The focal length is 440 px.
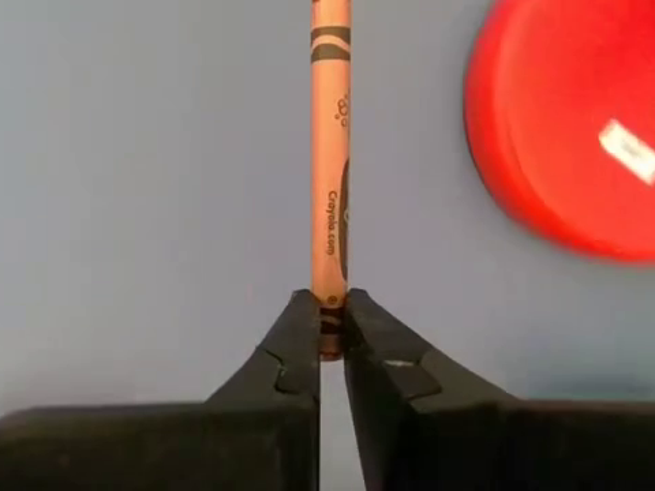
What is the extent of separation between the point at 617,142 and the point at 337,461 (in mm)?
194

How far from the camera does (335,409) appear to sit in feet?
0.749

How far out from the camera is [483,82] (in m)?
0.190

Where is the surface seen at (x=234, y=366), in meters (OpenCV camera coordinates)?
(-0.048, 0.062, 0.223)

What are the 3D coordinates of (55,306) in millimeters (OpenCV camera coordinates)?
(-140, 31, 216)

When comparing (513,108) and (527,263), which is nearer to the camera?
(513,108)

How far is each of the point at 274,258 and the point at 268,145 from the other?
0.176 feet

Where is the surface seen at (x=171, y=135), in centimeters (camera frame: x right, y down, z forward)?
(-7.4, -5.2, 20.3)

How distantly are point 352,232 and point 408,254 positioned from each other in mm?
28

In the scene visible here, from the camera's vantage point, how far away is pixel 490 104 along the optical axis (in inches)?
7.39

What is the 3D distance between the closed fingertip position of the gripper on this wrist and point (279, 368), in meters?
0.043

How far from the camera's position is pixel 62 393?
0.224 metres

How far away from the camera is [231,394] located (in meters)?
0.060

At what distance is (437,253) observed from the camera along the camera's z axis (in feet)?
0.707

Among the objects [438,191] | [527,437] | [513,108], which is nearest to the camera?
[527,437]

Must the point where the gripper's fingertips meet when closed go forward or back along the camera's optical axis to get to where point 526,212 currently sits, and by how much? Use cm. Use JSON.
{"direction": "forward", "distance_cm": 8.2}

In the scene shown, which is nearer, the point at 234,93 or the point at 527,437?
the point at 527,437

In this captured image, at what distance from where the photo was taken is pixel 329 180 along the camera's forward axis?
98 mm

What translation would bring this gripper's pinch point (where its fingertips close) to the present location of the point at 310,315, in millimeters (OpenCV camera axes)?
(-4, -5, -20)

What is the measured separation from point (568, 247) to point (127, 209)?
0.654ft

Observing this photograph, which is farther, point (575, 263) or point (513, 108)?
point (575, 263)

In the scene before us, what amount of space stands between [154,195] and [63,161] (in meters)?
0.048

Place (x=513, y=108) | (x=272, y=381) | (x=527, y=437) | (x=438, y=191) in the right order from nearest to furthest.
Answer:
(x=527, y=437) → (x=272, y=381) → (x=513, y=108) → (x=438, y=191)

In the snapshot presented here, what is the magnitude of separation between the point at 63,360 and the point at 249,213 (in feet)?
0.416

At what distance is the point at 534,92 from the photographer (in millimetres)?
181

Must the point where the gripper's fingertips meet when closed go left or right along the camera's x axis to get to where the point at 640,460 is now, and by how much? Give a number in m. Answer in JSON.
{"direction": "right", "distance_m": 0.025}

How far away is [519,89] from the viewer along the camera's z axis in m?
0.181
